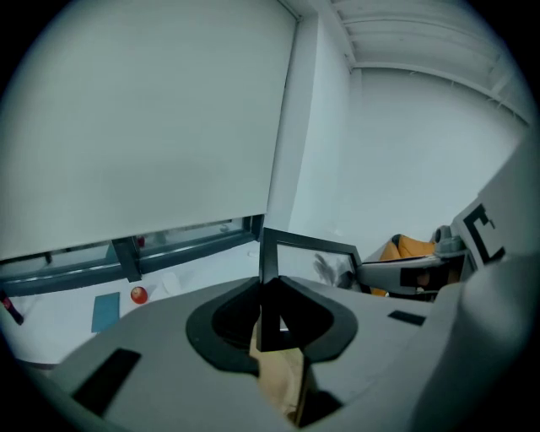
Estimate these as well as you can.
| Distance (the surface at x=353, y=154, the surface at x=299, y=216) | 45.3 in |
| the surface at x=170, y=185 camera depth | 17.4 in |
| range offset the surface at x=299, y=216 behind the surface at x=202, y=132 | 18.1 in |
| the surface at x=202, y=132 to the surface at x=197, y=208 dist | 13.9 in |
| which nearer the surface at x=353, y=154 or the surface at x=197, y=208 | the surface at x=197, y=208 |
| the surface at x=227, y=146 camera depth | 22.4 in |
| 3D dist the surface at x=227, y=146 to the surface at x=295, y=179 | 17.4 in |
| depth reading for the surface at x=295, y=179 | 30.7 in |
